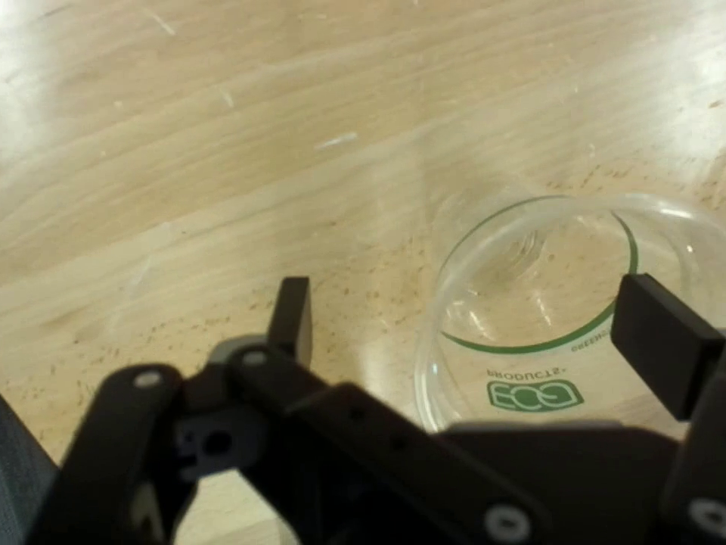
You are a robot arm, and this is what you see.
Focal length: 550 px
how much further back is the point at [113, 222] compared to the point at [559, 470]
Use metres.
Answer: 0.151 m
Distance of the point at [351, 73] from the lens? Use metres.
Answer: 0.216 m
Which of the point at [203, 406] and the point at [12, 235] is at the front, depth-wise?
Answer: the point at [203, 406]
